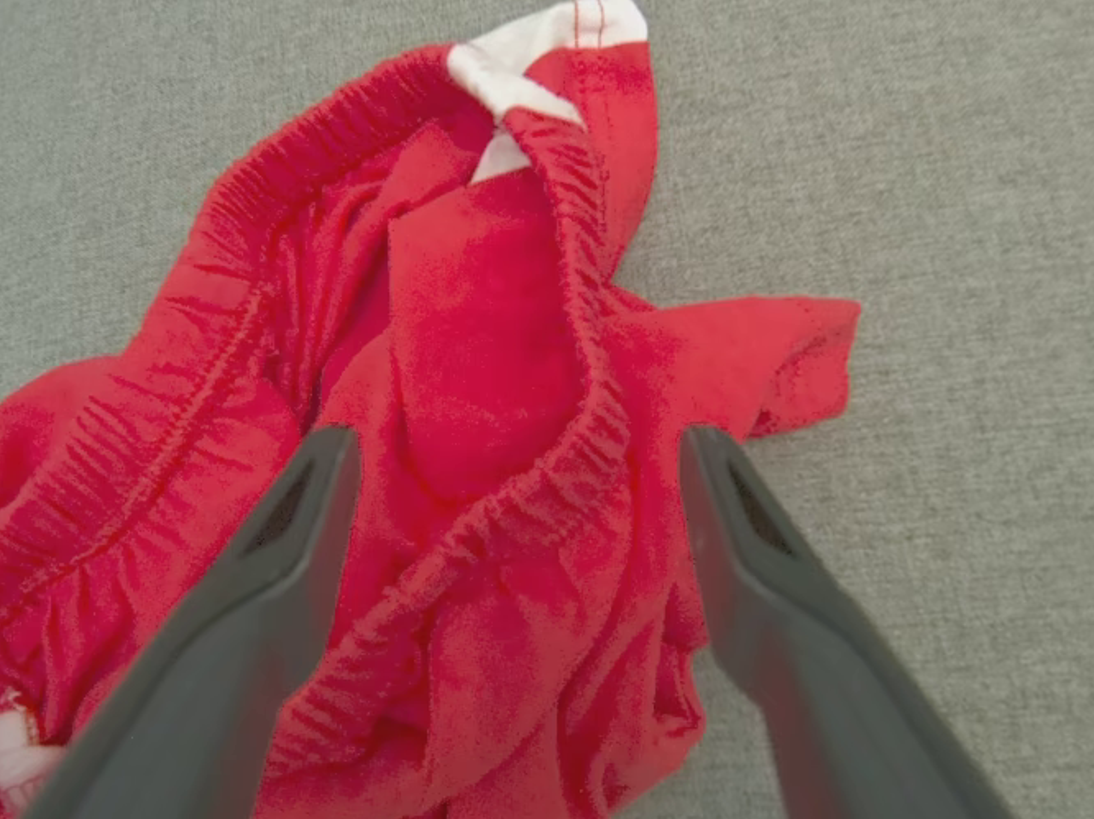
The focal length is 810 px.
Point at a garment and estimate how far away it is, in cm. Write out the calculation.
Position in the image: (386, 302)
Edge pixels: (158, 295), (658, 780)
Size in pixels = √((658 − 158)² + (780 − 295)²) = 697 px
Physical size ≈ 12.1 cm
Distance from the camera = focal length × physical size ÷ size in pixels = 810 × 12.1 ÷ 697 = 14.1 cm
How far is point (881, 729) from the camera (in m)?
0.064
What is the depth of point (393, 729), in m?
0.132
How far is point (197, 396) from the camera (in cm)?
13.9
